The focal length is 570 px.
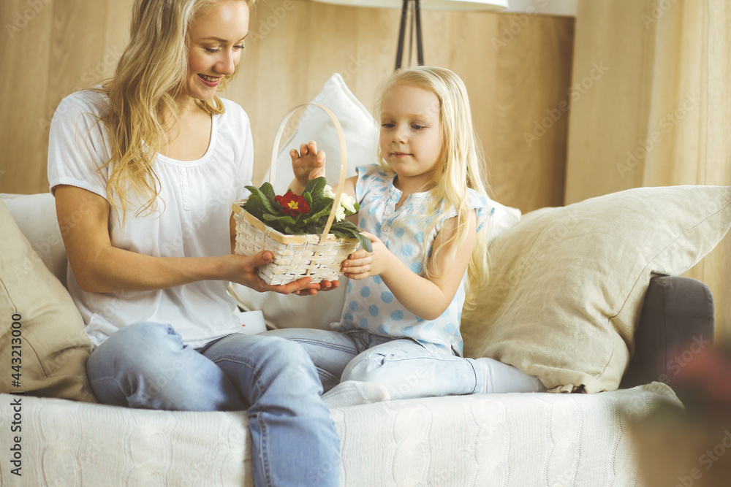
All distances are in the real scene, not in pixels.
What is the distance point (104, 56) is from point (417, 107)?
1.35 metres

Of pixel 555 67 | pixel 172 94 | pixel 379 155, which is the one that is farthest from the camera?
pixel 555 67

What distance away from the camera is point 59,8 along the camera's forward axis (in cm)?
194

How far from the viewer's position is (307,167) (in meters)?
1.13

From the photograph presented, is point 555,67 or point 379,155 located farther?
point 555,67

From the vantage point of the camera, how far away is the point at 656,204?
1.10 meters

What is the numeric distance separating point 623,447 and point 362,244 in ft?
1.89

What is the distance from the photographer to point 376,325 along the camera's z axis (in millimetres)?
1192

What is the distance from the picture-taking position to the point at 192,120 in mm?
1140

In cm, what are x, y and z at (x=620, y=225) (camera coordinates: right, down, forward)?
(49, -3, 109)

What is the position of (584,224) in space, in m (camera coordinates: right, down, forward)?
(0.44, -0.04, 1.15)

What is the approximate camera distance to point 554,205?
2443mm

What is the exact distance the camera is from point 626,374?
1.09m

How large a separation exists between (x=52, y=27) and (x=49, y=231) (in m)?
1.08

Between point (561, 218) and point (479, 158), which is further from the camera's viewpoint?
point (479, 158)

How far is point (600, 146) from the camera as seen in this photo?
7.00 feet

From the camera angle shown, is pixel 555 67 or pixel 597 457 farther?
pixel 555 67

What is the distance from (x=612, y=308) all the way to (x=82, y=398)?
3.01 ft

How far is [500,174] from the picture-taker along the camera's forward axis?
2.38 meters

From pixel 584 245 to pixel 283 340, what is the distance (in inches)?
23.6

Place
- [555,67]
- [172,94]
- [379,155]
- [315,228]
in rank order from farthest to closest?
1. [555,67]
2. [379,155]
3. [172,94]
4. [315,228]

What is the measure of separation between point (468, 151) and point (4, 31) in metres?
1.65

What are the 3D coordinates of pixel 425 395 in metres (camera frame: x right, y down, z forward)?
(0.11, 0.27, 1.02)
